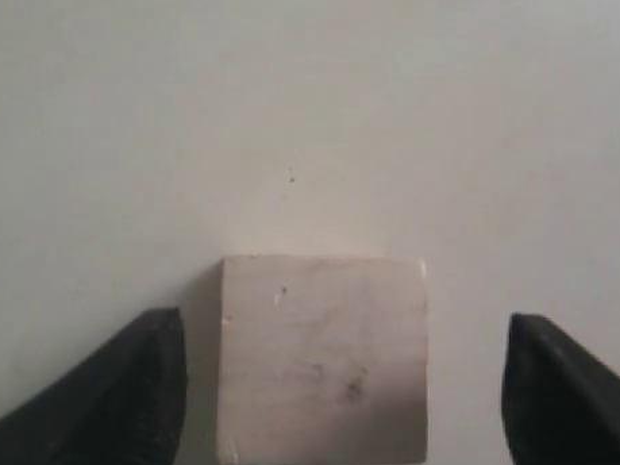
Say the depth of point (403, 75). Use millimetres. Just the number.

175

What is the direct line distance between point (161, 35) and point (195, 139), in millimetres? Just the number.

28

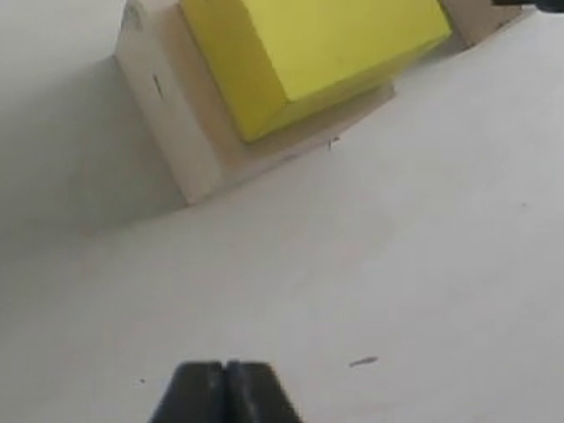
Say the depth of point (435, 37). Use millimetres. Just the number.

266

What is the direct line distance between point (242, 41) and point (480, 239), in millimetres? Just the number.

199

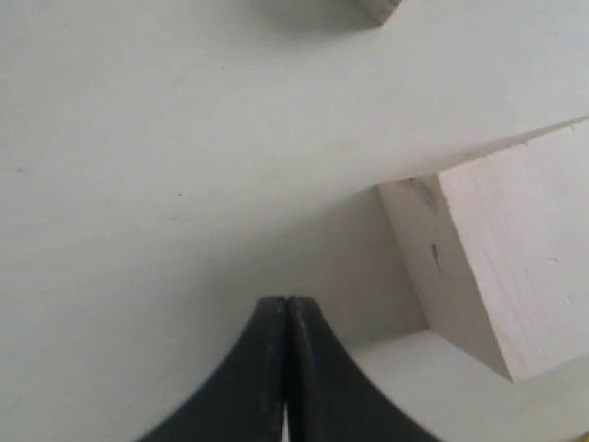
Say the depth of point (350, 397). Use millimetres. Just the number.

77

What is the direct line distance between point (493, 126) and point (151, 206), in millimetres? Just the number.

181

